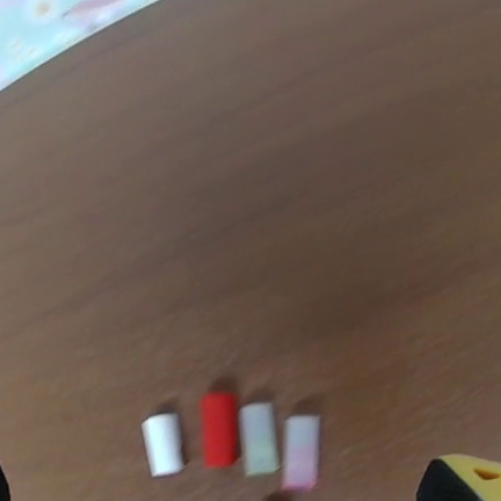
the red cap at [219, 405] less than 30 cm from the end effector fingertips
yes

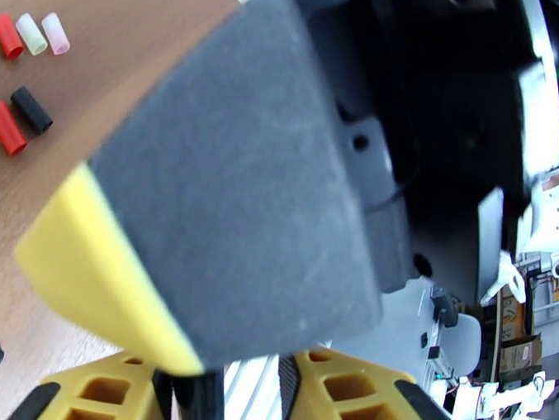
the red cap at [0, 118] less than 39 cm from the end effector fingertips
yes

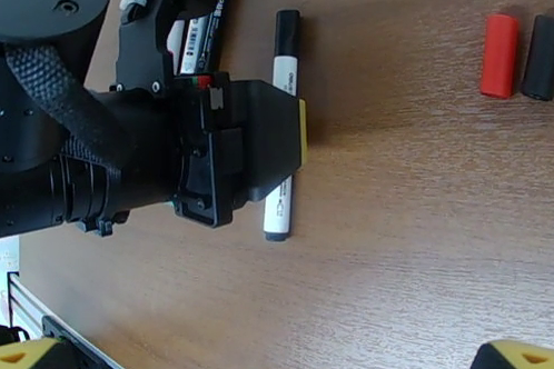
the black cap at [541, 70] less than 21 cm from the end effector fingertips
yes

